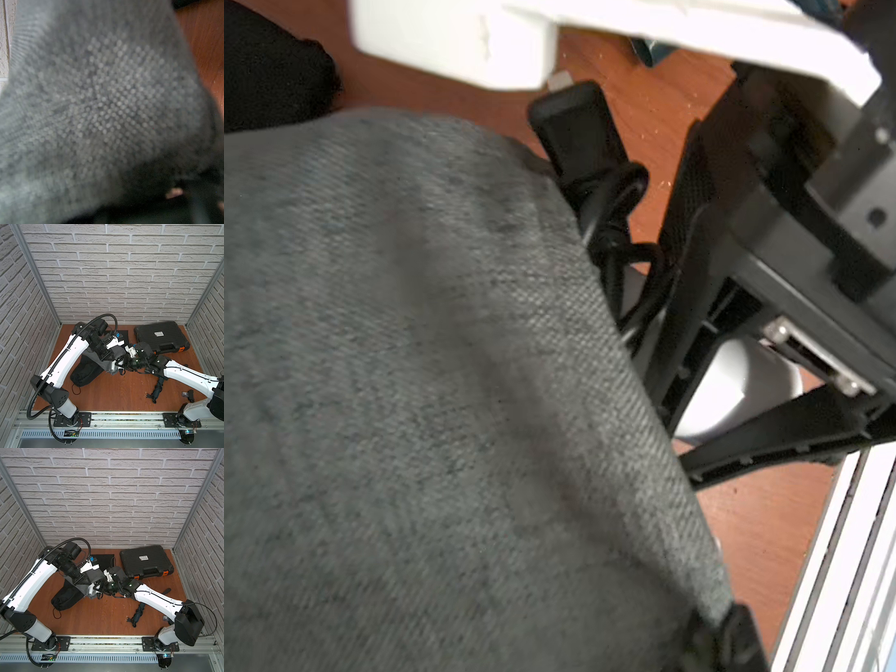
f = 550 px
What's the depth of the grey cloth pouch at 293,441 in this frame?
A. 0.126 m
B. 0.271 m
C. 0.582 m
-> A.
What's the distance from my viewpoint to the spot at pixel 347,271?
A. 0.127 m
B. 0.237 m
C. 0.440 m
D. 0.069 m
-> A.
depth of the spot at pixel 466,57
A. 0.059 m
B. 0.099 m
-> B.
